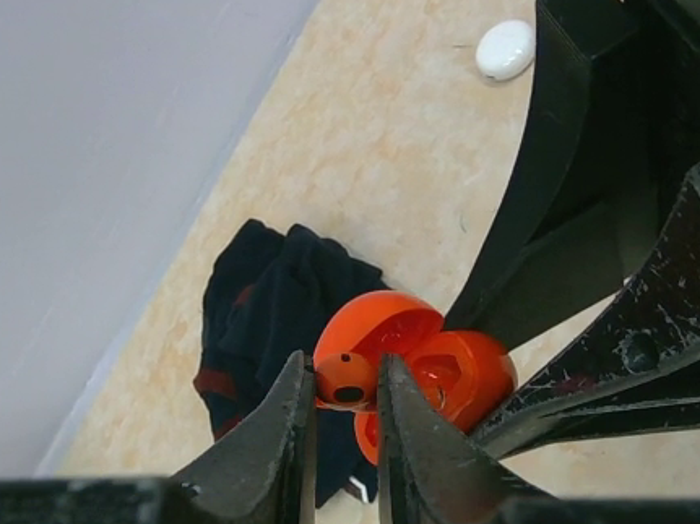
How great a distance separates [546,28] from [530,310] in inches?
3.14

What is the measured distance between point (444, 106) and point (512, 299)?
1.336 feet

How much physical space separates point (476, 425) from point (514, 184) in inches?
2.47

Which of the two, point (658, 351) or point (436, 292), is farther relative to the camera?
point (436, 292)

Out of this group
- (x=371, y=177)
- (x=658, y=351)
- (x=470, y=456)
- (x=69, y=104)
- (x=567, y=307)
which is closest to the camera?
(x=470, y=456)

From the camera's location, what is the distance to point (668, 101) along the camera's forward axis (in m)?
0.12

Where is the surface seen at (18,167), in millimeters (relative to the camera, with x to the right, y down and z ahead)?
(-320, -91, 612)

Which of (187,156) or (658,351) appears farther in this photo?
(187,156)

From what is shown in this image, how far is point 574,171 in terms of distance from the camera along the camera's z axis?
132 mm

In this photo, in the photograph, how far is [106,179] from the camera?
66.8 cm

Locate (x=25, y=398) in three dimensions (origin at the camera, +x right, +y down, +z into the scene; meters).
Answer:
(-0.365, 0.153, 0.700)

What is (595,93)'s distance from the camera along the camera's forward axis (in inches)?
4.53

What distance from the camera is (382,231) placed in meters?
0.54

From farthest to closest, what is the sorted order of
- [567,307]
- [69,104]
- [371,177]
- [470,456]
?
[69,104], [371,177], [567,307], [470,456]

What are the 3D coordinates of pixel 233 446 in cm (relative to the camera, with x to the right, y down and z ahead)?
(-1.7, 2.7, 9.1)

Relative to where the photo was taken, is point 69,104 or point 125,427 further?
point 125,427

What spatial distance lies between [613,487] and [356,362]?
0.900ft

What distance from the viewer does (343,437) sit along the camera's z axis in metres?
0.43

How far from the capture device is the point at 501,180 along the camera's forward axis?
47.9cm

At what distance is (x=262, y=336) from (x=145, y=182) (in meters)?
0.31

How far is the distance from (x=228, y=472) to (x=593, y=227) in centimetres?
10.8

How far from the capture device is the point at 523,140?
0.14 meters

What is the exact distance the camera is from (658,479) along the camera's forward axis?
13.29 inches
